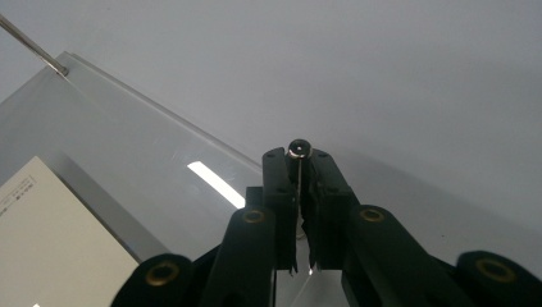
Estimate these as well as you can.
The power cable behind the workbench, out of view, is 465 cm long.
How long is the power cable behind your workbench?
The power cable is 465 cm long.

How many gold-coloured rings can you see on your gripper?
There are four gold-coloured rings visible on the gripper.

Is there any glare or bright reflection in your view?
Yes, there is a bright white streak of reflected light to the left of the gripper.

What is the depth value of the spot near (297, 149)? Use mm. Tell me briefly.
Depth: 95 mm.

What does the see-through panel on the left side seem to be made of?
Clear plastic or glass

